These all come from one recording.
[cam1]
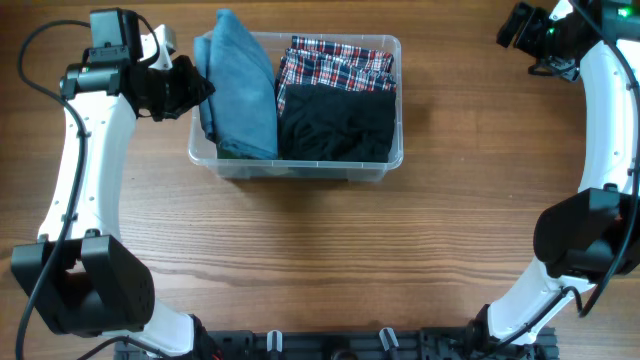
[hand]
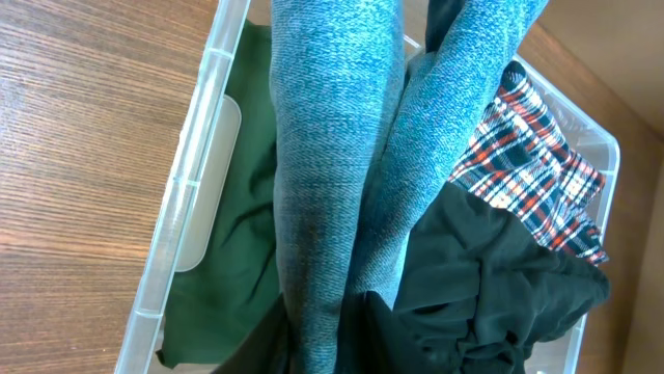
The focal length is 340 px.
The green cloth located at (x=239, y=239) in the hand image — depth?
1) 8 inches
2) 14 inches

1

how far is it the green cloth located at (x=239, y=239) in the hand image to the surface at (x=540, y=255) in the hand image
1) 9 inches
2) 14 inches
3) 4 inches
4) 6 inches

1

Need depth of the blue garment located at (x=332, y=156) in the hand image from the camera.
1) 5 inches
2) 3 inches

2

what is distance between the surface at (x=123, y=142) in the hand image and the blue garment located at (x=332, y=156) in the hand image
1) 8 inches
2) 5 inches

1

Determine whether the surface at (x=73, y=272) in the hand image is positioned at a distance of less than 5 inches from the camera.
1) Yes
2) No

2

